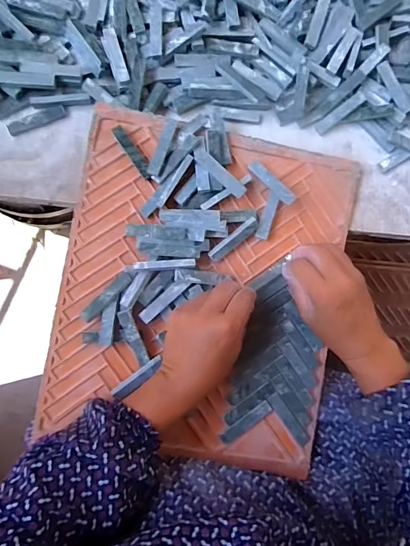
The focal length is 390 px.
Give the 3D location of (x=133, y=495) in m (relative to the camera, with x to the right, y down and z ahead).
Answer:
(-0.063, 0.196, 0.342)

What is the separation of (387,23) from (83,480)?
57.6 cm

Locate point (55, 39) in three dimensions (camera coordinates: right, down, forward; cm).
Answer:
(-16.5, -25.8, 42.9)

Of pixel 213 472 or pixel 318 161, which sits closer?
pixel 213 472

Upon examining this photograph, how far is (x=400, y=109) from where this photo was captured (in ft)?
1.48

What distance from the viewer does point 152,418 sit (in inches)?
14.02

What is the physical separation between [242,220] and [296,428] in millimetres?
236

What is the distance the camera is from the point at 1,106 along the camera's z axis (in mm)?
418

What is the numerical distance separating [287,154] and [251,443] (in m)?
0.32

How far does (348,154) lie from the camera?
450 mm

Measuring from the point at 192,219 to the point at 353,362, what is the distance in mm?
214

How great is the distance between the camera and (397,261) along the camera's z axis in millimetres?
671

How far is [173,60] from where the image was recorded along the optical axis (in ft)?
1.42

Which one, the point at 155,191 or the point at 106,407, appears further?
the point at 155,191

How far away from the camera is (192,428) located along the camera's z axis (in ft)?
1.39

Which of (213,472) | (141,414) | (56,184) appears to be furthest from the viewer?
(56,184)

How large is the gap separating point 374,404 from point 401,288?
41.5cm

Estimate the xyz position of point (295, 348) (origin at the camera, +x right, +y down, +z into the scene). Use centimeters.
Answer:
(10.0, 8.4, 43.0)

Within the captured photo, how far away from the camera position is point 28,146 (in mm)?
422

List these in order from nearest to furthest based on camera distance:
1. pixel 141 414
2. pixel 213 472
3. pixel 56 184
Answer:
pixel 141 414 < pixel 213 472 < pixel 56 184

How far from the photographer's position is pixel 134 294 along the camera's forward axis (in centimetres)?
40.6

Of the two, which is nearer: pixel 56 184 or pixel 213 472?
pixel 213 472

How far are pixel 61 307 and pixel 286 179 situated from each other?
11.07 inches
